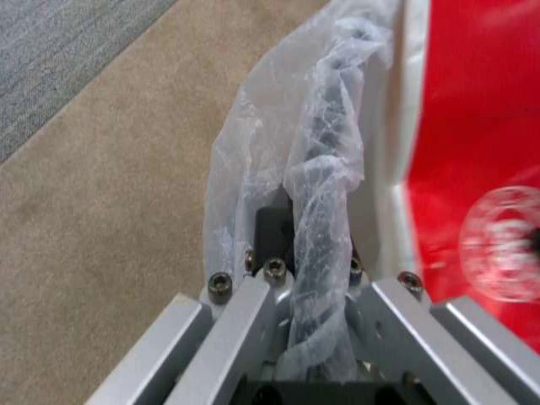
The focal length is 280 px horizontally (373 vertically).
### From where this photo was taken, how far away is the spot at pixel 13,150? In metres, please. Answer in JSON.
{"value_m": 0.434}

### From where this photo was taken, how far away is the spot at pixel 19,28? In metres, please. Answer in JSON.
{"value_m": 0.542}

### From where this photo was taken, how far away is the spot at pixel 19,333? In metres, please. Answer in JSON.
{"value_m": 0.332}

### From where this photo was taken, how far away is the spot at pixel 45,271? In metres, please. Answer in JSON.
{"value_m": 0.366}

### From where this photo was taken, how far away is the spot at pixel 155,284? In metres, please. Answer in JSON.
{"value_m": 0.389}

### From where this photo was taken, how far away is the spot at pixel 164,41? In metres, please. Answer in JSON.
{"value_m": 0.611}

